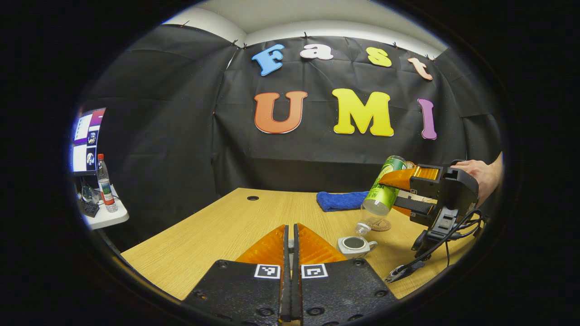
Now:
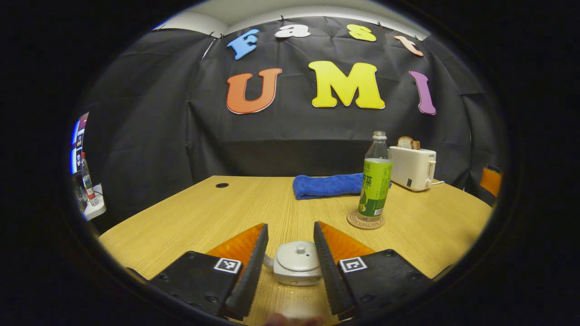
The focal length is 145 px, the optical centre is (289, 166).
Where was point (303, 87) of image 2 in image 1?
[326, 112]
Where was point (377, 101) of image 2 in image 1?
[387, 129]
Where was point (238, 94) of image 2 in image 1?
[266, 114]
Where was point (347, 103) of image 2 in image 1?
[363, 131]
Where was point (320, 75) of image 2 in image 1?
[341, 103]
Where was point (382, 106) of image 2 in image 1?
[391, 133]
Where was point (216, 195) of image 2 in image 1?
[251, 207]
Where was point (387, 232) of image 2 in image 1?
[393, 235]
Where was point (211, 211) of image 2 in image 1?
[256, 222]
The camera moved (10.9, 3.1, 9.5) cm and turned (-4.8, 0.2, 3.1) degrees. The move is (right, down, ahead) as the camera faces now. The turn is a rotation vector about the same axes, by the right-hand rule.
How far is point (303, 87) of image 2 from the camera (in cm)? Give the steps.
Same point in image 1: (326, 112)
Lens distortion: too large to triangulate
Depth ≈ 56.8 cm
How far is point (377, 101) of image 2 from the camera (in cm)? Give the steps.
Same point in image 1: (387, 129)
Lens distortion: too large to triangulate
Depth ≈ 50.6 cm
